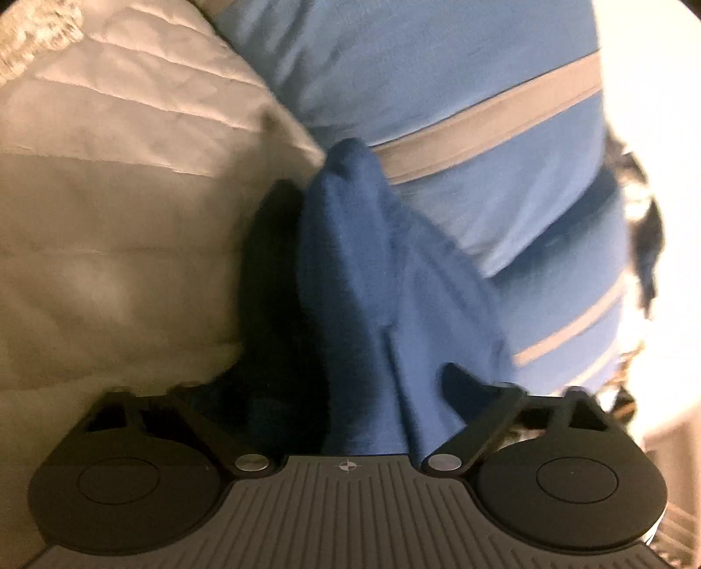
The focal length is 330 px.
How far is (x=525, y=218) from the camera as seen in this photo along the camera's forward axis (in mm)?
300

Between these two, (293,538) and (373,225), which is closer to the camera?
(293,538)

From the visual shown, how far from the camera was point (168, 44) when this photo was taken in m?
0.123

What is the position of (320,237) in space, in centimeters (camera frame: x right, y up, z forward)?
(-1.2, 2.2, 13.1)

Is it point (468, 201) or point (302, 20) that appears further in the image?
point (468, 201)

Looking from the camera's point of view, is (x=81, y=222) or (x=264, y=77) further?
(x=264, y=77)

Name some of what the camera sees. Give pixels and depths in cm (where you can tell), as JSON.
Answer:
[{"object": "bed", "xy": [109, 197], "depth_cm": 9.7}, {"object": "dark blue garment", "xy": [363, 280]}]

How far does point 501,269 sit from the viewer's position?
36.8cm

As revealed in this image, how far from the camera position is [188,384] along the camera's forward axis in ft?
0.361

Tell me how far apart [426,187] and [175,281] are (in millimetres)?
215

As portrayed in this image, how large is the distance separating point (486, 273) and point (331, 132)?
225mm

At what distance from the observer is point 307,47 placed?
17.1cm

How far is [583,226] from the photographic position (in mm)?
334

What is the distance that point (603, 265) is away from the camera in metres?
0.376

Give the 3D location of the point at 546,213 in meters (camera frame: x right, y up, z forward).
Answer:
(0.219, 0.086, 0.303)

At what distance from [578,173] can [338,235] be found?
323 mm

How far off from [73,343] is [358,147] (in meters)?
0.164

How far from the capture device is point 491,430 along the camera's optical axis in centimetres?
7.0
